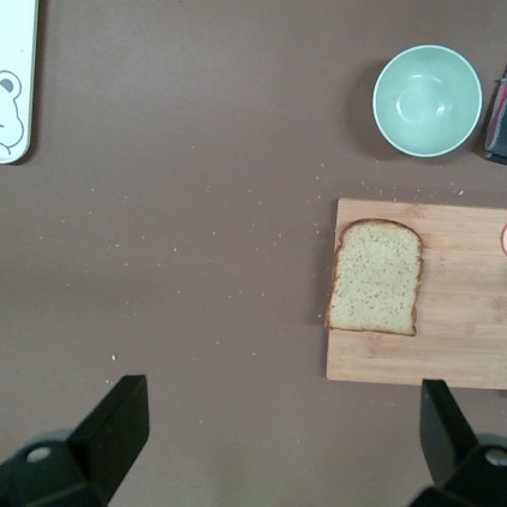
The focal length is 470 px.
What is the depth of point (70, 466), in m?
0.104
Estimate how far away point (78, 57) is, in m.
0.553
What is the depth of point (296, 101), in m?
0.560
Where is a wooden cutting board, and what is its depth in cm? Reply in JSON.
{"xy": [461, 345], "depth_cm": 59.5}
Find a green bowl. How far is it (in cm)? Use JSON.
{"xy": [427, 99], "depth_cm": 54.2}
